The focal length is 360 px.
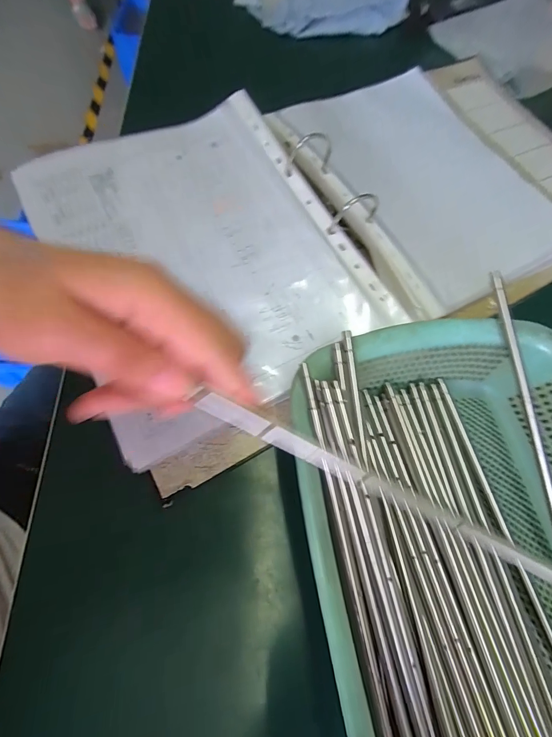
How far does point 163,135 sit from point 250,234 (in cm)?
14.6

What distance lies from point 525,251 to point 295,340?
28.1 centimetres

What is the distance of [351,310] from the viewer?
0.300m

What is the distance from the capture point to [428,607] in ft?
0.752

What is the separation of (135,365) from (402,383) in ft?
0.736

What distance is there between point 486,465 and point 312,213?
0.268 metres

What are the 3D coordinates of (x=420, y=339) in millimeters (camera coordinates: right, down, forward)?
(104, -22, 255)

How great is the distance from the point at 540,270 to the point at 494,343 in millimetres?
173

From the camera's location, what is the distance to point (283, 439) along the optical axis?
0.163 m

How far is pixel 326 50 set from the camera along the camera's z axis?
51.5cm

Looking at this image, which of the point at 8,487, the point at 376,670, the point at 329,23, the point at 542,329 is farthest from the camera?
the point at 329,23

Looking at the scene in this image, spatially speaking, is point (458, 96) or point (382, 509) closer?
point (382, 509)

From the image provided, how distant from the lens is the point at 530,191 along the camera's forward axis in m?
0.391

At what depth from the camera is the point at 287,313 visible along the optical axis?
0.994ft

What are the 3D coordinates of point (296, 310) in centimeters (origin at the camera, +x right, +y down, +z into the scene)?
(1.8, -5.0, 30.5)

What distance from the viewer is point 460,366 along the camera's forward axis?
0.961ft

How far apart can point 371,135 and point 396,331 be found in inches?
11.35

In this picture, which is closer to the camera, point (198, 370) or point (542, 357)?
point (198, 370)

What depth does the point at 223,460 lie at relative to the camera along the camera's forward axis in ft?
0.925

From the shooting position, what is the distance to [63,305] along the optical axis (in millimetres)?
130

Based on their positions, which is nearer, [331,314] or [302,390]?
[302,390]

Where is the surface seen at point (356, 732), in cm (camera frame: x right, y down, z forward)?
(3.8, 16.5, 17.3)

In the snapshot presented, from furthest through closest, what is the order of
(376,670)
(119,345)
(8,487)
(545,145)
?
(545,145), (8,487), (376,670), (119,345)
